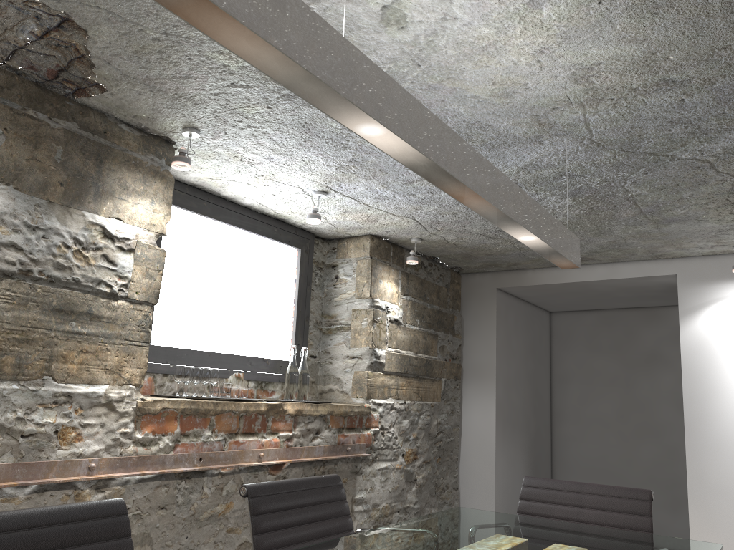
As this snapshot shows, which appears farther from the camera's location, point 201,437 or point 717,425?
point 717,425

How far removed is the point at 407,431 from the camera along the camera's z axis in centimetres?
424

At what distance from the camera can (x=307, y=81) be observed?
108cm

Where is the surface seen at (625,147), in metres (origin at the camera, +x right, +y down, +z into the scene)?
(1.05, -0.51, 2.57)

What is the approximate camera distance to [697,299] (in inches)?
166

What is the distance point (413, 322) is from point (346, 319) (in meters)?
0.57

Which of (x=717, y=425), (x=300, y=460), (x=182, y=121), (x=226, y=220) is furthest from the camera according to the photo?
(x=717, y=425)

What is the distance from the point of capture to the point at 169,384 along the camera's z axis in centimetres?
310

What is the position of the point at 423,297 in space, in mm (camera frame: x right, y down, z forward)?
(404, 162, 4569)

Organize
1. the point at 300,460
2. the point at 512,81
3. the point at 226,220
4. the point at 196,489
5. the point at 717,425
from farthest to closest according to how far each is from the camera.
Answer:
the point at 717,425
the point at 226,220
the point at 300,460
the point at 196,489
the point at 512,81

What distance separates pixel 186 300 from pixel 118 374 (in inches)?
33.0

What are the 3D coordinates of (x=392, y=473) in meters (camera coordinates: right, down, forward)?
(0.16, 1.26, 4.04)

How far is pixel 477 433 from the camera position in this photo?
16.0 ft

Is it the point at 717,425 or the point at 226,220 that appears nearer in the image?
the point at 226,220

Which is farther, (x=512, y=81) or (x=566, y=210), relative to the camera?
(x=566, y=210)

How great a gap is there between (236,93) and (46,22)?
2.03ft

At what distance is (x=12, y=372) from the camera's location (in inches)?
83.0

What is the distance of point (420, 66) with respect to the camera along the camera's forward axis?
2.03 meters

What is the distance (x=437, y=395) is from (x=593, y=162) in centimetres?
240

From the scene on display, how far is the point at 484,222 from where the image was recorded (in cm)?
371

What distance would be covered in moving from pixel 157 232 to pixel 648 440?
15.1 feet

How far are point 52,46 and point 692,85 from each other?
81.5 inches

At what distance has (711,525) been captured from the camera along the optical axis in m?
3.94
